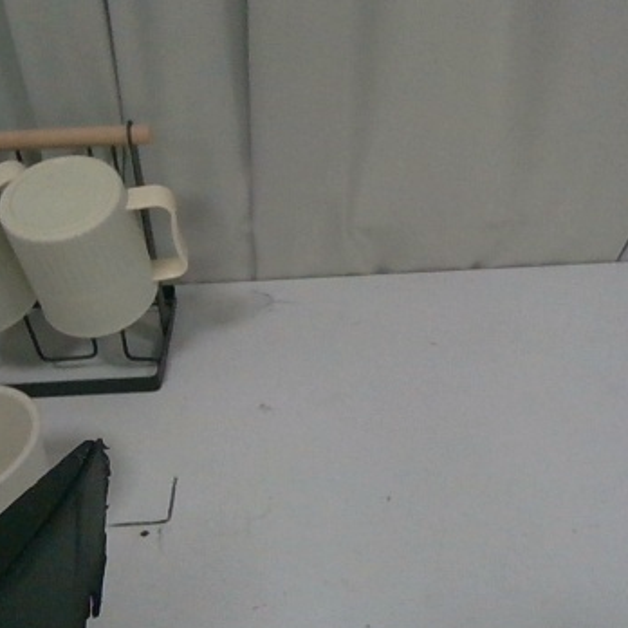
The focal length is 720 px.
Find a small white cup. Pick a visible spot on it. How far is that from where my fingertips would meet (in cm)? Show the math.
Where the fingertips would meet: at (369, 444), depth ≈ 10.0 cm
Small white cup: at (69, 221), depth ≈ 42.1 cm
Forward = object depth - fingertip depth = 42.1 - 10.0 = 32.1 cm
Right of the fingertips ≈ -15.1 cm
Down from the fingertips ≈ -5.9 cm
Total distance = √(forward² + right² + down²) = √(32.1² + (-15.1)² + (-5.9)²) = 36.0 cm
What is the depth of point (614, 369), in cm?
53.2
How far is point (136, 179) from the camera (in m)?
0.52
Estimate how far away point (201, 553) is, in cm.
39.7
